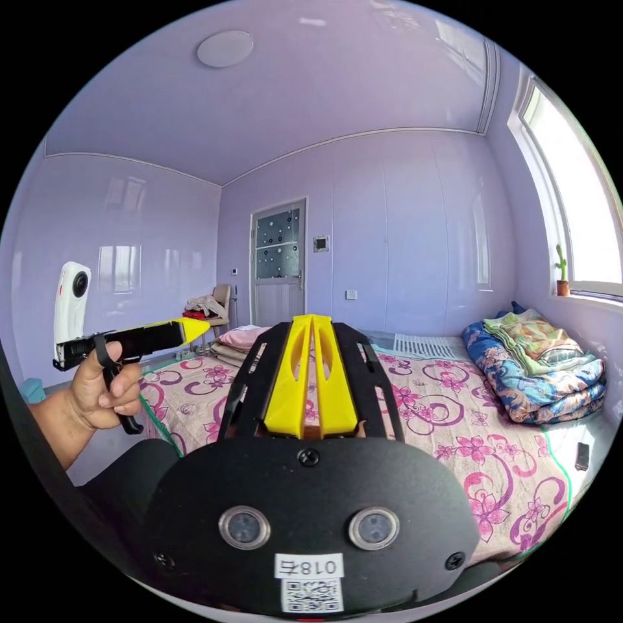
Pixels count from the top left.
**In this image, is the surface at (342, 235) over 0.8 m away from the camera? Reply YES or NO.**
YES

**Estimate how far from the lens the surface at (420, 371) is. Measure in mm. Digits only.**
780

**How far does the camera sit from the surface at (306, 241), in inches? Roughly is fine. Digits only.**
72

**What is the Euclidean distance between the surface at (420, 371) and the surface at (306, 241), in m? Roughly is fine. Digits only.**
1.61

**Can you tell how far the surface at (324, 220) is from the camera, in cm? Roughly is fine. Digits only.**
170

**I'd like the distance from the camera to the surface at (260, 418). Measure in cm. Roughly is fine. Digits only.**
6

